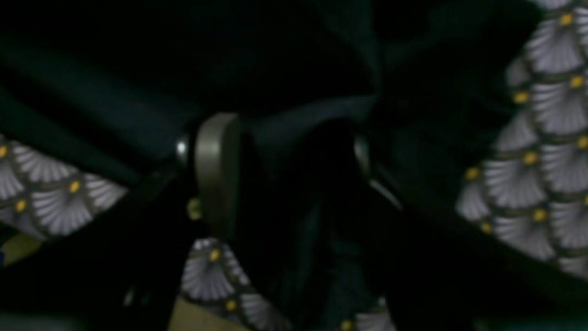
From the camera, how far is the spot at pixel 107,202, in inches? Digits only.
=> 5.3
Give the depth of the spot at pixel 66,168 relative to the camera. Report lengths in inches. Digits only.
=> 5.3
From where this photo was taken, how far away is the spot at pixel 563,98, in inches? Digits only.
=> 5.3
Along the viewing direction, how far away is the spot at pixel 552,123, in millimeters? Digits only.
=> 138
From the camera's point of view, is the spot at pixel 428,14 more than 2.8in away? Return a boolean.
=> true
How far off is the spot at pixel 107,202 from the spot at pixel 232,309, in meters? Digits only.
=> 0.080
